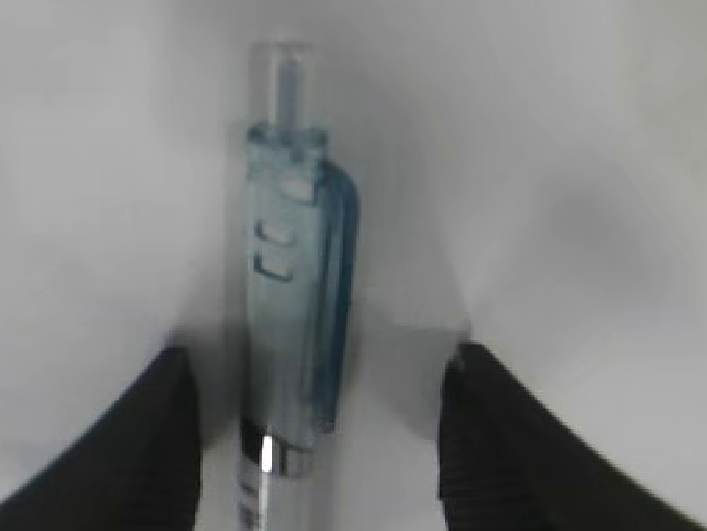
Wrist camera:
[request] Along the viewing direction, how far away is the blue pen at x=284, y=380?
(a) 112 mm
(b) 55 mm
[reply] (a)
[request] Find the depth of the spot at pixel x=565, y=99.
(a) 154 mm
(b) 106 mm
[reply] (b)
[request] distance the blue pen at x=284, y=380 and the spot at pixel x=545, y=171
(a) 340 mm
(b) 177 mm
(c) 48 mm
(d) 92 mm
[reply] (c)
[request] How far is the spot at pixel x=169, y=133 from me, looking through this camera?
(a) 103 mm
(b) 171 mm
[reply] (a)
